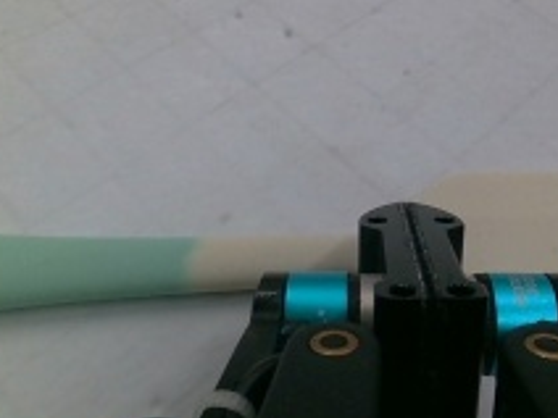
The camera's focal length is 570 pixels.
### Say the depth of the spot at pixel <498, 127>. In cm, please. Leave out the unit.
13.4

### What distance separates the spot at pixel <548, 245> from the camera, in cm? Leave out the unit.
10.7

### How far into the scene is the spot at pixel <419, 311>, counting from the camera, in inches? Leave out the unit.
2.7

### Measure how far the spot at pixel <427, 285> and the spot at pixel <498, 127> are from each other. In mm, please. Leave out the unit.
77

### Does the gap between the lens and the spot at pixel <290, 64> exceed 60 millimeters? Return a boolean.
True

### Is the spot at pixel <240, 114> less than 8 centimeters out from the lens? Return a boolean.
False

